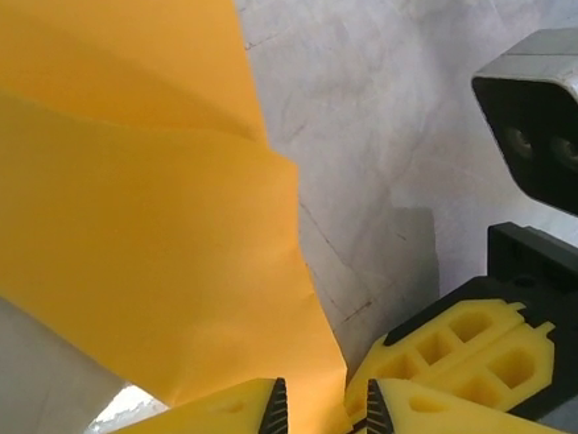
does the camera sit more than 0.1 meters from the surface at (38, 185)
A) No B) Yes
A) No
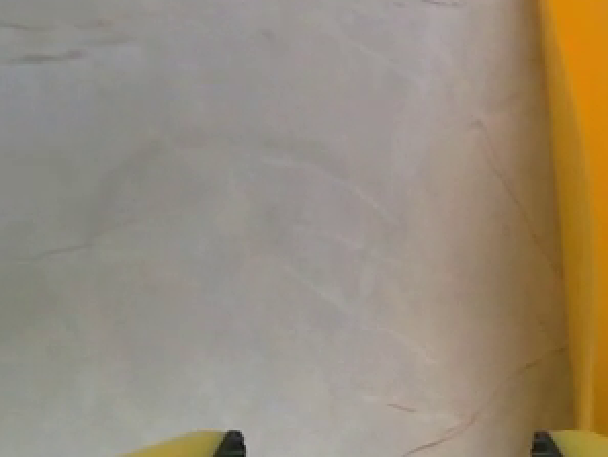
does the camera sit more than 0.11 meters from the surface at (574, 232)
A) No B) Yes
B) Yes
